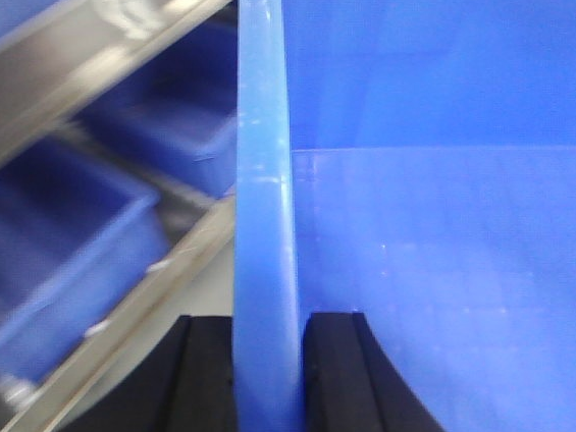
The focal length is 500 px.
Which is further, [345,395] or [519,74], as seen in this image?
[519,74]

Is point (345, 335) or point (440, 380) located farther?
point (440, 380)

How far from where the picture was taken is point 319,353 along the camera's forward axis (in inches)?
3.80

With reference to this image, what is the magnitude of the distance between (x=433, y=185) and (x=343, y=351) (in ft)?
0.80

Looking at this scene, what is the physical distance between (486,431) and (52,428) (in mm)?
797

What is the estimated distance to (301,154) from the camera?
1.163 ft

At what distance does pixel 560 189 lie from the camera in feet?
1.12

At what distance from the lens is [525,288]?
0.30 meters

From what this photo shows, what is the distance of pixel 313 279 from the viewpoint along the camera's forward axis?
31.4 cm

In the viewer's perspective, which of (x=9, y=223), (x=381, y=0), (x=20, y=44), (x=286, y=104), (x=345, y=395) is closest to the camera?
(x=345, y=395)

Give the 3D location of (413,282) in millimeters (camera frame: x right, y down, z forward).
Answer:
(74, 40, 307)

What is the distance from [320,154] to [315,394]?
0.27 meters

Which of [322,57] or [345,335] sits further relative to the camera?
[322,57]

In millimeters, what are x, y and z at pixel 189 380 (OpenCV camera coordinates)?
(-17, 28, 88)

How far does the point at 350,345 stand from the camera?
99 mm

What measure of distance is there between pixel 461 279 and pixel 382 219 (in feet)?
0.20

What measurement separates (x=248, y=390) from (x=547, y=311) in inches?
9.85

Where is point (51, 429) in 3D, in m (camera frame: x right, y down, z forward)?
(-0.395, 0.357, 0.840)

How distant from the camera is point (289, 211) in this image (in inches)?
4.42

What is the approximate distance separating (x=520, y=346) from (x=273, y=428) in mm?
220

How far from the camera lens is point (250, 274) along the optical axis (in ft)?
0.36

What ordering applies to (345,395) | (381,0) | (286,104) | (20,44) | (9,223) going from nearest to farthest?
(345,395) → (286,104) → (381,0) → (20,44) → (9,223)

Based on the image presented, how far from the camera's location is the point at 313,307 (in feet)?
0.99
